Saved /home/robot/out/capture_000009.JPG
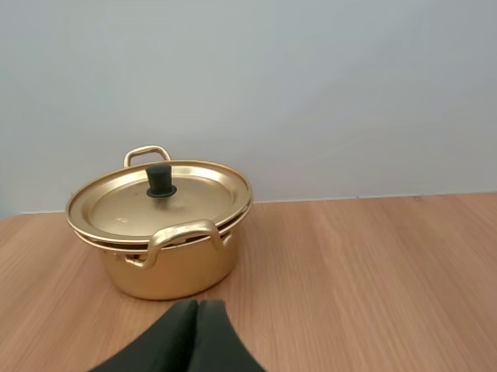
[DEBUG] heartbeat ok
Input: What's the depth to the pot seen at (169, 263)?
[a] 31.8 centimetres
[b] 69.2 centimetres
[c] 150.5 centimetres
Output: a
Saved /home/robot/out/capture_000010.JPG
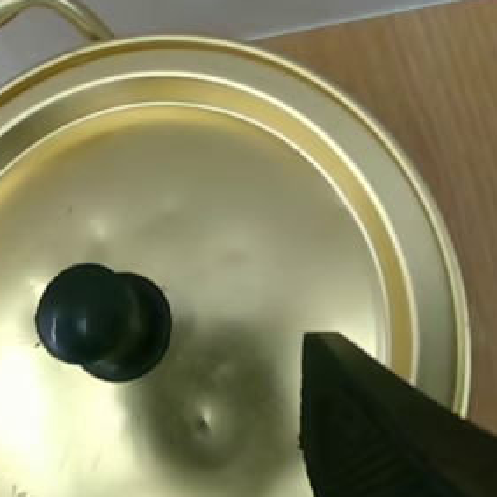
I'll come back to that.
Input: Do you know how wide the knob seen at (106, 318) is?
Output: 2.5 centimetres
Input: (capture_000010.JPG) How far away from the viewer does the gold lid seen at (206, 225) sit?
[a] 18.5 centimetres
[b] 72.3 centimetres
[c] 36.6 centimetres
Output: a
